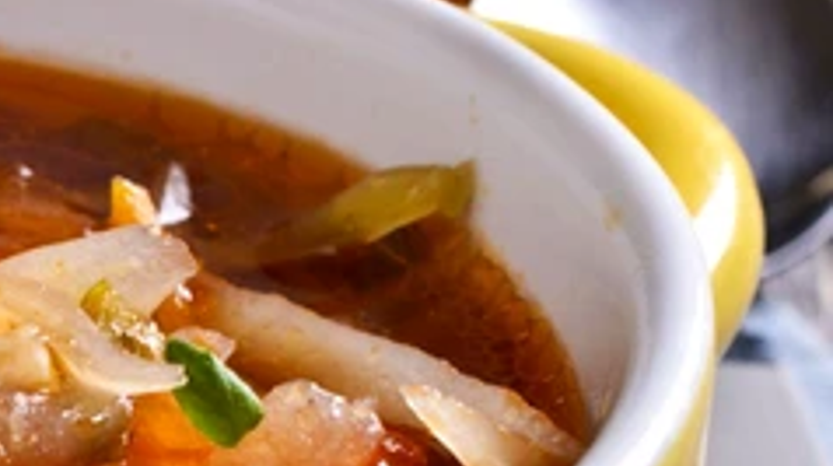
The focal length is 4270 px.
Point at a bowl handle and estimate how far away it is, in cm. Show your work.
Pixel: (677, 159)
Endpoints: (519, 26), (757, 282)
Size in the image = sqrt((757 - 519)^2 + (282 - 26)^2) = 350 px
True size ≈ 3.0 cm
Depth = focal length * true size / size in the image = 4270 * 3.0 / 350 = 36.6 cm
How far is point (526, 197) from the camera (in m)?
0.359
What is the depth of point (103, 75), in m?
0.405
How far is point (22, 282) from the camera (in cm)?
34.7
